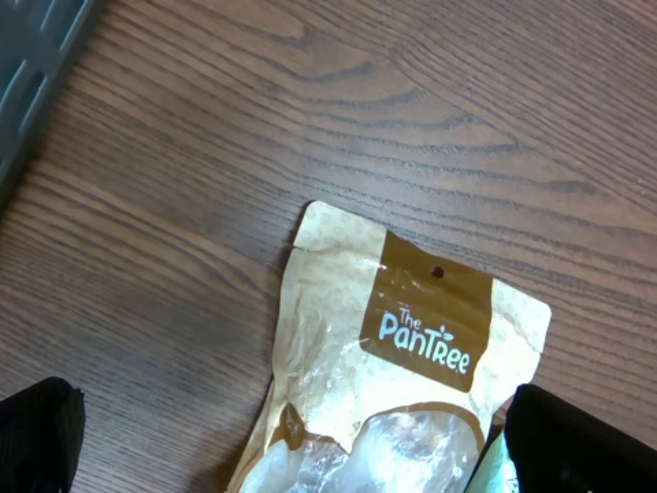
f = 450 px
To be level with the tan pouch, the gripper must still advance 0.104m.
The side of the gripper that the tan pouch is on is the right.
